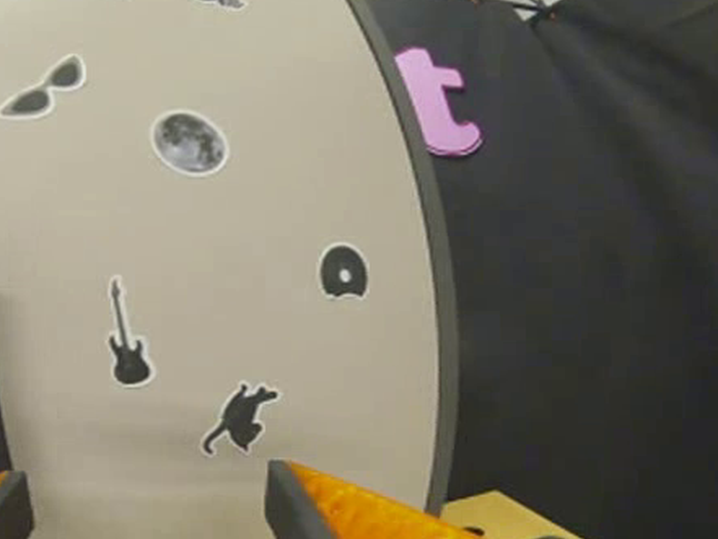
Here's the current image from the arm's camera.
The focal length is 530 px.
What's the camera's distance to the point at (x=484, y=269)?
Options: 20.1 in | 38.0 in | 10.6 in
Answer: 38.0 in
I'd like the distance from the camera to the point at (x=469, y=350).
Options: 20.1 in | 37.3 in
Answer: 37.3 in
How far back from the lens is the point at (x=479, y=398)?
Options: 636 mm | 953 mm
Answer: 953 mm
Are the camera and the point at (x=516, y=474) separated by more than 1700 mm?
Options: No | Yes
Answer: No
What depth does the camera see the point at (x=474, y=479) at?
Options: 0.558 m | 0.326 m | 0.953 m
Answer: 0.953 m
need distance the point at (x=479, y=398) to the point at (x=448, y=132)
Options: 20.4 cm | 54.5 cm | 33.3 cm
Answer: 54.5 cm
